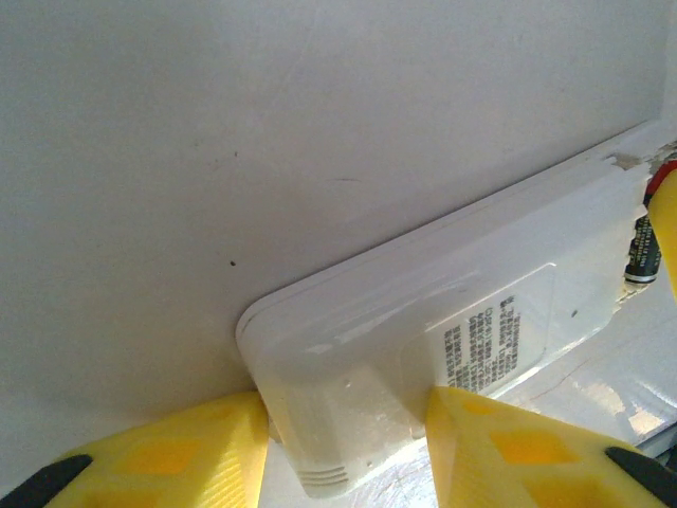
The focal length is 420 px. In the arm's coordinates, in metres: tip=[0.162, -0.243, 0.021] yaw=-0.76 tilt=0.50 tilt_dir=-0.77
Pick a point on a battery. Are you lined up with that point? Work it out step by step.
Battery: at (642, 249)
Going straight down, the gripper lands at: (346, 408)
Offset right in the image ≈ 0.093 m
Offset up in the image ≈ 0.020 m
Image right, in the arm's axes = (cos(yaw), sin(yaw)) = (cos(-0.76), sin(-0.76)) = (0.725, -0.689)
Image up, in the arm's axes = (-sin(yaw), cos(yaw)) = (0.689, 0.725)
Move = offset right × image right + offset up × image up = 0.093 × (0.725, -0.689) + 0.020 × (0.689, 0.725) = (0.081, -0.050) m
Goal = tip + move = (0.162, -0.243) + (0.081, -0.050) = (0.243, -0.293) m
Distance to move = √(0.081² + (-0.050)²) = 0.095 m
Lined up (within 0.02 m)? 0.095 ≥ 0.02, so no
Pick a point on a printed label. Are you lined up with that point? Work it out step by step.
Printed label: at (481, 343)
Going straight down, the gripper lands at: (346, 408)
Offset right in the image ≈ 0.029 m
Offset up in the image ≈ 0.013 m
Image right, in the arm's axes = (cos(yaw), sin(yaw)) = (cos(-0.76), sin(-0.76)) = (0.725, -0.689)
Image up, in the arm's axes = (-sin(yaw), cos(yaw)) = (0.689, 0.725)
Move = offset right × image right + offset up × image up = 0.029 × (0.725, -0.689) + 0.013 × (0.689, 0.725) = (0.030, -0.011) m
Goal = tip + move = (0.162, -0.243) + (0.030, -0.011) = (0.192, -0.254) m
Distance to move = √(0.030² + (-0.011)²) = 0.032 m
Lined up (within 0.02 m)? 0.032 ≥ 0.02, so no
